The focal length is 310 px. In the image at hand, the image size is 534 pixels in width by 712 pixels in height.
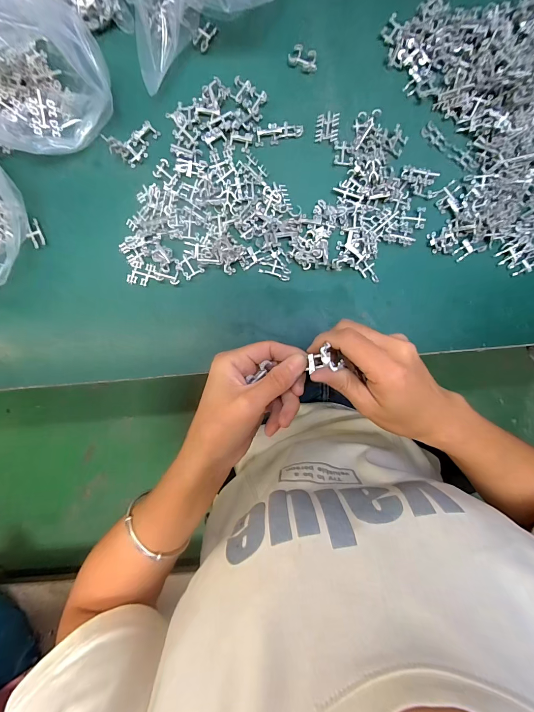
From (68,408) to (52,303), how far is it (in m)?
0.87

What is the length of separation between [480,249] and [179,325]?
13.18 inches

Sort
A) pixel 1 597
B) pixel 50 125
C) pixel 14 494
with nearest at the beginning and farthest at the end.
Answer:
pixel 50 125
pixel 1 597
pixel 14 494

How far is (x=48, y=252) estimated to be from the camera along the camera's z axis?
0.33 meters

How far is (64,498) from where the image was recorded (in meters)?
1.03

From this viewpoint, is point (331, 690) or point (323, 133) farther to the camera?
point (323, 133)

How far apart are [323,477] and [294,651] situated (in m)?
0.12

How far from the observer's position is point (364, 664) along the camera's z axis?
15.0cm

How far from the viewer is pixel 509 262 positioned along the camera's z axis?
13.14 inches

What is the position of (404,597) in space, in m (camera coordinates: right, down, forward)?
(0.075, 0.132, 0.169)

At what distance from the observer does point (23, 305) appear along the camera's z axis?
0.33 m

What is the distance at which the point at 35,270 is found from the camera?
0.33 metres

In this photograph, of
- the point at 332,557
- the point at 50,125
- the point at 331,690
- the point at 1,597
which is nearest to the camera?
the point at 331,690

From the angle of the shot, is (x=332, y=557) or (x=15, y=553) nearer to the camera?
(x=332, y=557)

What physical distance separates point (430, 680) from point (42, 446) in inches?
47.95

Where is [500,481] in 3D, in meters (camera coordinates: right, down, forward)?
(0.206, 0.110, 0.271)

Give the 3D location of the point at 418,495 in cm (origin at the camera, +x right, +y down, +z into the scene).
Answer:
(10.3, 9.5, 21.0)

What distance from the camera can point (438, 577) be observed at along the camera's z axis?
172 mm

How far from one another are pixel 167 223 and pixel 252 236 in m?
0.09

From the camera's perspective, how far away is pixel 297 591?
0.17 meters

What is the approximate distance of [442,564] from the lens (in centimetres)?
17.5

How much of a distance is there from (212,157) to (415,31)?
256 millimetres
